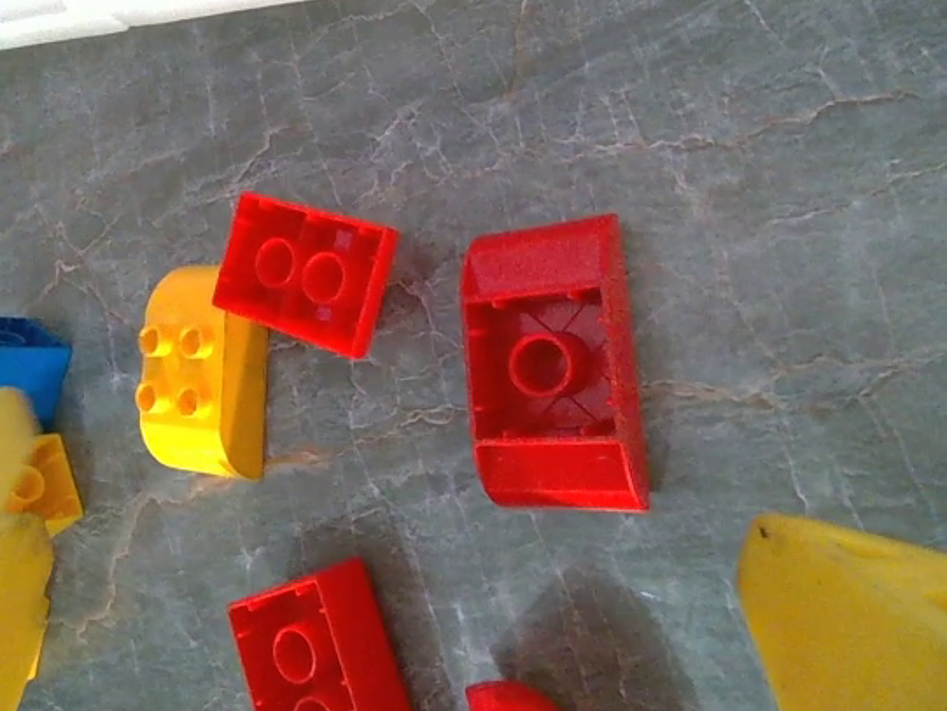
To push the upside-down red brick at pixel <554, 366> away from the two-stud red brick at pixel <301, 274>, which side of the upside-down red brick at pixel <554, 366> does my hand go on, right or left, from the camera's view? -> left
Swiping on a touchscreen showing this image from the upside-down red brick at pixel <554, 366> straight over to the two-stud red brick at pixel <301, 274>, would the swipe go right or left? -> left
